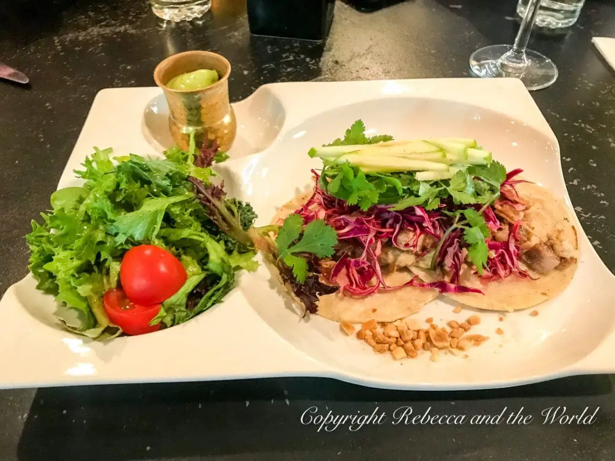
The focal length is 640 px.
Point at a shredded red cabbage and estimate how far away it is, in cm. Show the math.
Position in the image: (413, 235)
Endpoints: (304, 222), (516, 245)
Apparent span = sqrt((516 - 304)**2 + (245 - 222)**2) = 213 px
Real span ~ 14.7 cm
Depth = focal length * real span / apparent span = 640 * 14.7 / 213 = 44.2 cm
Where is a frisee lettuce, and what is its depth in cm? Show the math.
Position in the image: (131, 223)
Endpoints: (29, 258), (253, 210)
Apparent span = sqrt((253 - 29)**2 + (258 - 210)**2) = 229 px
Real span ~ 14.0 cm
Depth = focal length * real span / apparent span = 640 * 14.0 / 229 = 39.1 cm
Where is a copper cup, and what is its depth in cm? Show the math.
Position in the image: (199, 102)
Endpoints: (182, 53), (220, 149)
Apparent span = sqrt((220 - 182)**2 + (149 - 53)**2) = 103 px
Real span ~ 7.7 cm
Depth = focal length * real span / apparent span = 640 * 7.7 / 103 = 47.8 cm
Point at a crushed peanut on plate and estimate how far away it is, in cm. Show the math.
Position in the image: (417, 337)
Endpoints: (340, 328), (502, 332)
Apparent span = sqrt((502 - 340)**2 + (332 - 328)**2) = 162 px
Real span ~ 10.0 cm
Depth = focal length * real span / apparent span = 640 * 10.0 / 162 = 39.5 cm
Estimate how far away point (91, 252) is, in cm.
37.7
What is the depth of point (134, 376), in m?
0.35
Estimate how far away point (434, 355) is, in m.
0.39
